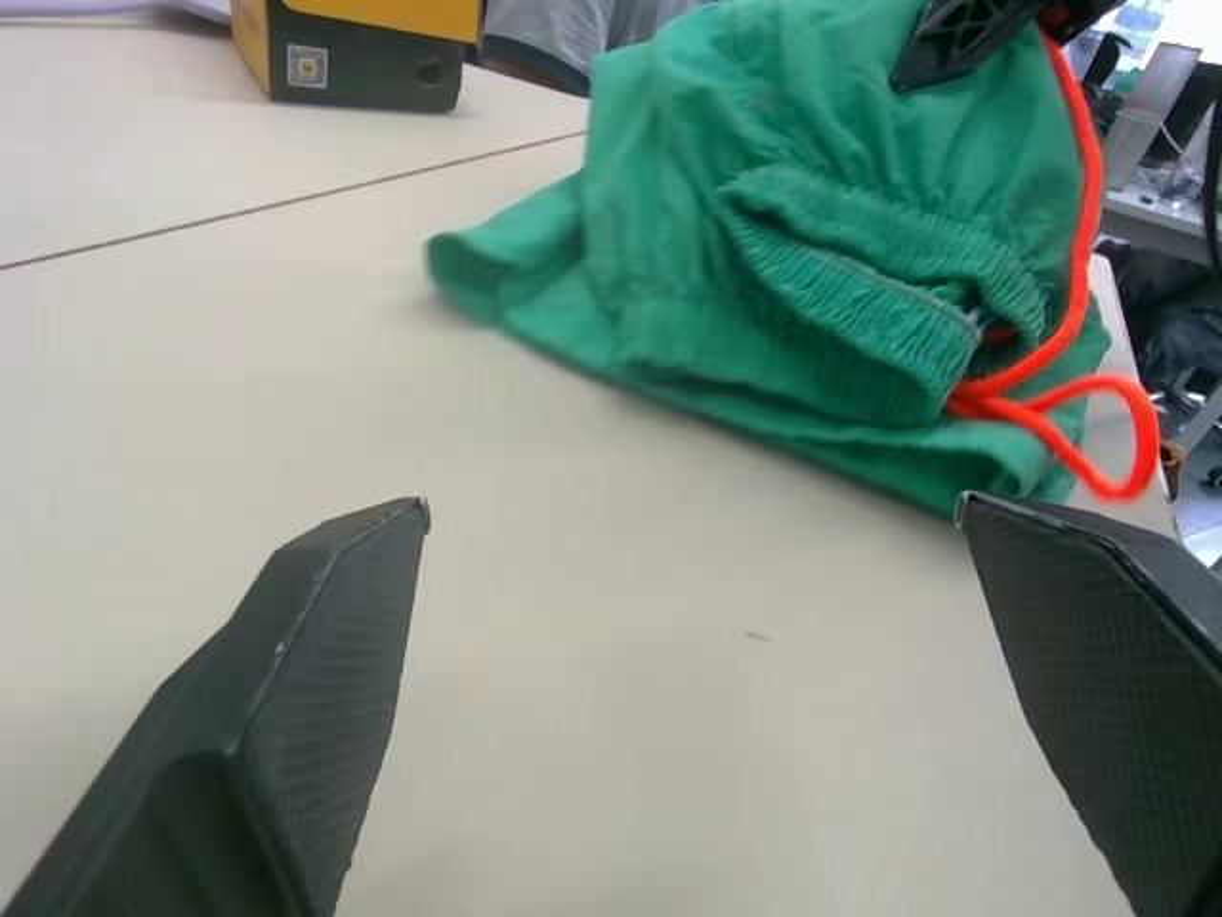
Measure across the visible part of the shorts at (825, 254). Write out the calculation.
True size ≈ 22.4 cm
Edges: (428, 245), (1068, 261)
Size in pixels = √((1068 - 428)² + (261 - 245)²) = 640 px
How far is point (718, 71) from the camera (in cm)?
27.0
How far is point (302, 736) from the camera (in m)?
0.062
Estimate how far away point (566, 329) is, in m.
0.268
